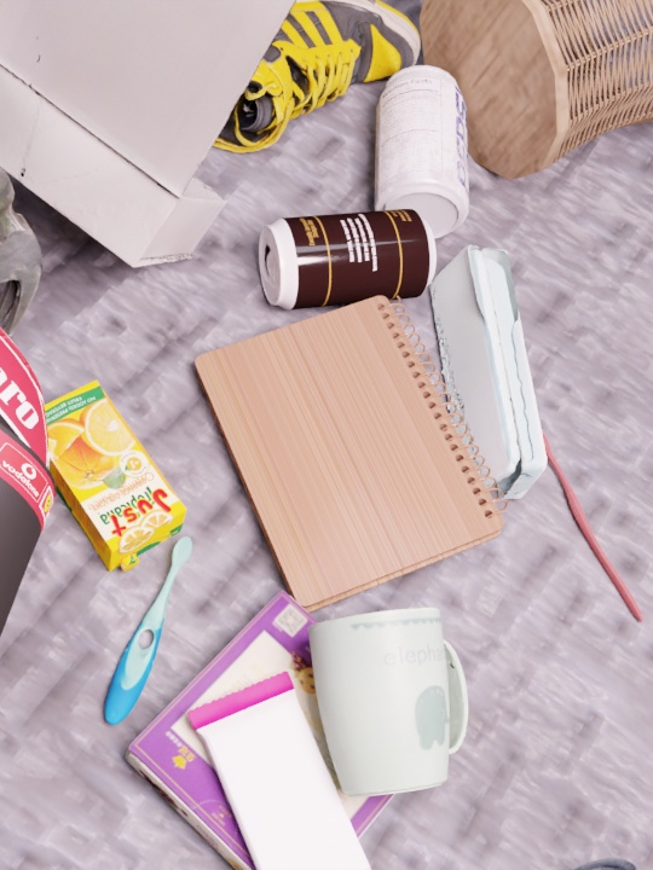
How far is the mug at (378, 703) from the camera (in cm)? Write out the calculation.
Edge pixels: (389, 609), (388, 794)
Physical size across the line of sight ≈ 11.5 cm
Size in the image = √((389 - 388)² + (794 - 609)²) = 185 px
Focal length ≈ 1110 px
Depth = focal length × physical size / size in the image = 1110 × 11.5 / 185 = 69.0 cm
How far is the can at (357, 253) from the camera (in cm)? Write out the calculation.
Edge pixels: (257, 265), (436, 251)
Physical size across the line of sight ≈ 14.2 cm
Size in the image = √((436 - 257)² + (265 - 251)²) = 180 px
Depth = focal length × physical size / size in the image = 1110 × 14.2 / 180 = 87.6 cm
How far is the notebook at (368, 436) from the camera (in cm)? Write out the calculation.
Edge pixels: (298, 322), (404, 576)
Physical size across the line of sight ≈ 20.2 cm
Size in the image = √((404 - 298)² + (576 - 322)²) = 275 px
Depth = focal length × physical size / size in the image = 1110 × 20.2 / 275 = 81.5 cm
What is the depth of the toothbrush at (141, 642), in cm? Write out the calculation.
Edge pixels: (186, 536), (111, 724)
Physical size across the line of sight ≈ 13.5 cm
Size in the image = √((186 - 111)² + (724 - 536)²) = 202 px
Depth = focal length × physical size / size in the image = 1110 × 13.5 / 202 = 74.2 cm
